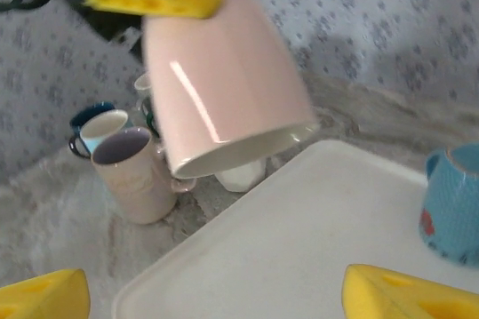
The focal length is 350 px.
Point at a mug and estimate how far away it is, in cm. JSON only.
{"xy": [458, 210], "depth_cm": 30.3}
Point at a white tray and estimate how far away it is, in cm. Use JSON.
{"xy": [247, 293], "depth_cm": 37.1}
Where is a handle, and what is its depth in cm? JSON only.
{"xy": [73, 145], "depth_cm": 61.6}
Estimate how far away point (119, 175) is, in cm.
43.9
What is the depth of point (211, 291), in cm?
38.5
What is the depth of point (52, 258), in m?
0.500
